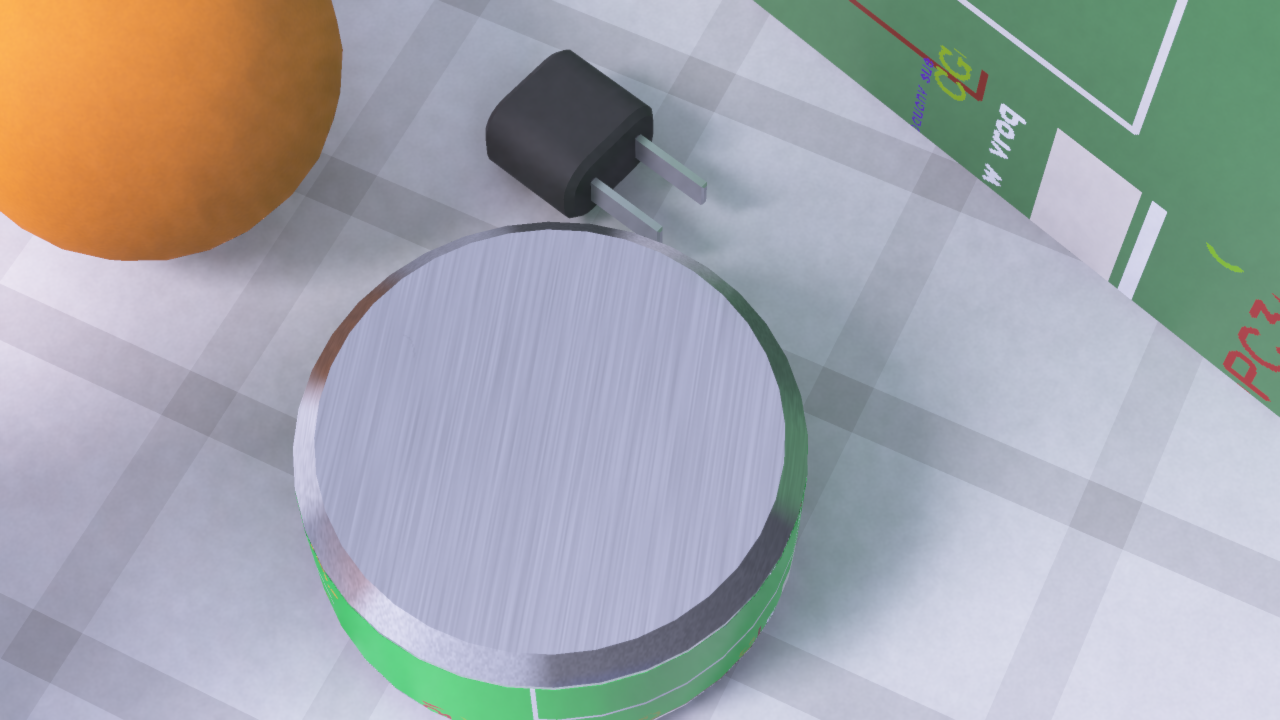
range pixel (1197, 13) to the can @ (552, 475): 12.5 cm
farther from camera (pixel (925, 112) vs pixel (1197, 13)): pixel (925, 112)
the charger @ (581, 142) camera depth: 40.6 cm
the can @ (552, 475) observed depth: 35.6 cm
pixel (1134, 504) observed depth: 39.2 cm
